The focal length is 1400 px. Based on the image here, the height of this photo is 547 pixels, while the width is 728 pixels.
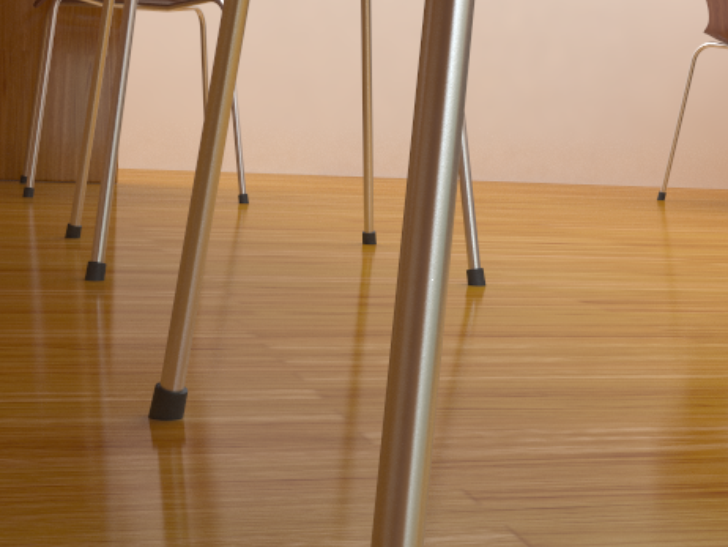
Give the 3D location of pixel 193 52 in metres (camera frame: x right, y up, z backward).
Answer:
(-0.44, 0.57, -3.60)

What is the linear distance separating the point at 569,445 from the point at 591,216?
5.98ft

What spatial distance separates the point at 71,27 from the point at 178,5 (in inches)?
14.8

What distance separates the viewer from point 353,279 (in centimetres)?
134

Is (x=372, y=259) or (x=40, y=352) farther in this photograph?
(x=372, y=259)

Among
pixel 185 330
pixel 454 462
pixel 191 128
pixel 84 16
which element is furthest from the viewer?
pixel 191 128

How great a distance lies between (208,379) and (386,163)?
9.76ft

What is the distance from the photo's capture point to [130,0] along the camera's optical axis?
4.16 ft

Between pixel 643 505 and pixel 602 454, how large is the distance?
9 cm

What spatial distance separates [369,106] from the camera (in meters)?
1.68

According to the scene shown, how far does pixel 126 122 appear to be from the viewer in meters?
3.58

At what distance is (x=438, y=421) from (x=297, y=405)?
0.08 metres

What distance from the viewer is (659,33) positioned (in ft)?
12.8

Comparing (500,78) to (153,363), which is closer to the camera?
(153,363)

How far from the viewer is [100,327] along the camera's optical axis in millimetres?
989

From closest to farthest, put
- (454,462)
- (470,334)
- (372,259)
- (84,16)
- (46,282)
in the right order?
1. (454,462)
2. (470,334)
3. (46,282)
4. (372,259)
5. (84,16)

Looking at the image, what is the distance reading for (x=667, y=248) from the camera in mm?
1869

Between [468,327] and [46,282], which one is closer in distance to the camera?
[468,327]

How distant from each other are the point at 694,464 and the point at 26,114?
231 cm

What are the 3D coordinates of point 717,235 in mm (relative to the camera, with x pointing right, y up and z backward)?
(547, 58, -2146)

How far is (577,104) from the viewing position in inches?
153

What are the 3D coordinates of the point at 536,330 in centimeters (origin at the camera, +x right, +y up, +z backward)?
(13, -4, -106)

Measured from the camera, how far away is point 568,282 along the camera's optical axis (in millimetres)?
1397
